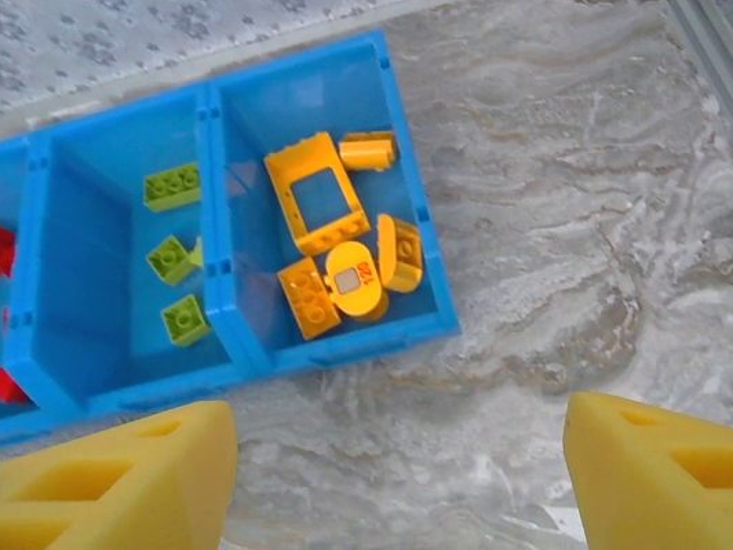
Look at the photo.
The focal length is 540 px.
- Estimate the left/right move needed to align the gripper with the bin at pixel (352, 350). Answer in a sentence.
- The left/right displacement of the bin at pixel (352, 350) relative to the tool tip is 0.031 meters left.
- Tell me the distance from the viewpoint to the bin at pixel (352, 350). Answer in a sentence.
- The range from the camera to the bin at pixel (352, 350) is 0.397 meters.
